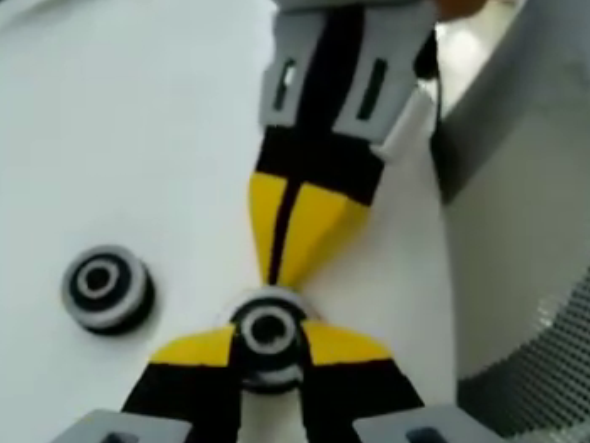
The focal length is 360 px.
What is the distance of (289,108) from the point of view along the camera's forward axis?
151 millimetres

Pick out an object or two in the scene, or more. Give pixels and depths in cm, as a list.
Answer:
- wheel (270, 337): 13.3 cm

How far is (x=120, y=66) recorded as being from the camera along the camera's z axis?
309 mm

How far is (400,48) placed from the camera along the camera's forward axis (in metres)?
0.121

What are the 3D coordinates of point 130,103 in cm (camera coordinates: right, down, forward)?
(-13.6, -9.5, 26.2)

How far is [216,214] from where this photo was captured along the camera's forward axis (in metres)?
0.193

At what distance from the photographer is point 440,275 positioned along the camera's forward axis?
0.557 feet

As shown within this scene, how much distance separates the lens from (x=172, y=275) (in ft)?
0.552

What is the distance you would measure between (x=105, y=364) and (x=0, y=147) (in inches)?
9.00

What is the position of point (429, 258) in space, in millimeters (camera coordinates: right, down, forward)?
(69, 21, 176)

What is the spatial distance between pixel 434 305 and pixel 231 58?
0.277 m

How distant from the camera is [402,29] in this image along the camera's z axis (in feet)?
0.395

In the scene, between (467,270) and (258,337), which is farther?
(467,270)

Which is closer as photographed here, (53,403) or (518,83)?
(53,403)

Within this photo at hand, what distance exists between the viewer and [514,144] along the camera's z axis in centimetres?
19.1

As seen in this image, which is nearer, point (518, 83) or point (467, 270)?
point (518, 83)

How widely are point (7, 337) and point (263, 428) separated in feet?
0.443

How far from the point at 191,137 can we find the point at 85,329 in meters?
0.146
